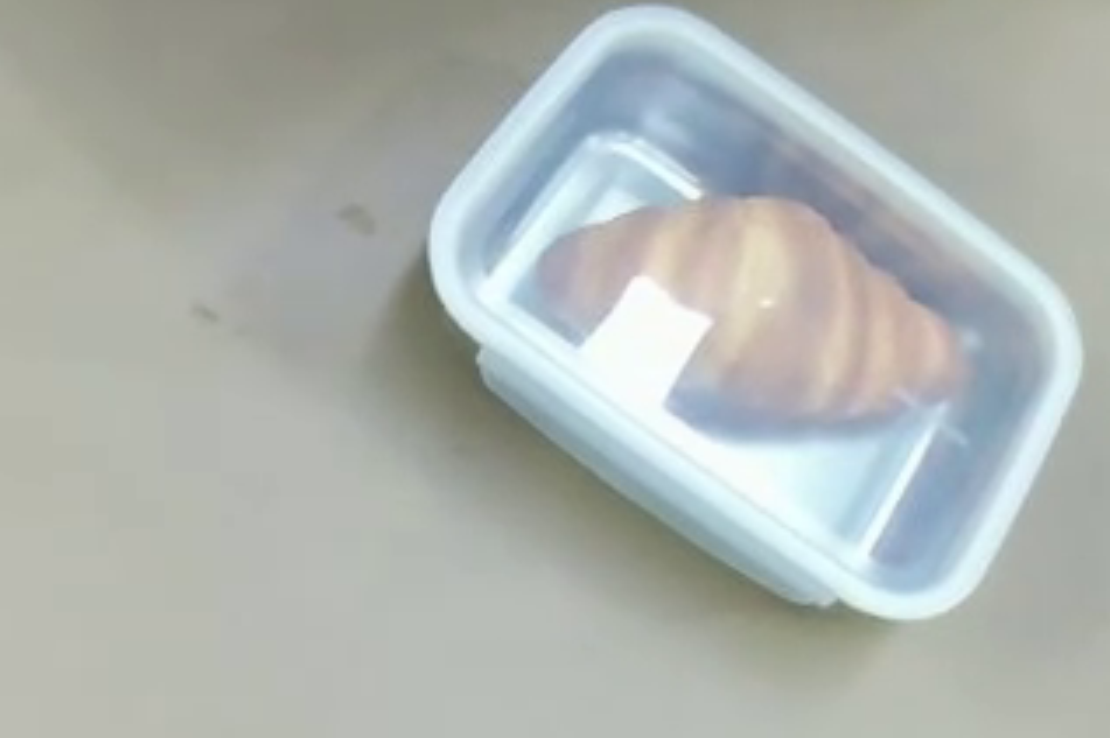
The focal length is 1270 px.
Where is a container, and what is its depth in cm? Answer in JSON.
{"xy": [772, 334], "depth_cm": 38.5}
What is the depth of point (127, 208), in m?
0.394
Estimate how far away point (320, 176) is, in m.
0.410
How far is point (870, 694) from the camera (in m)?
0.408
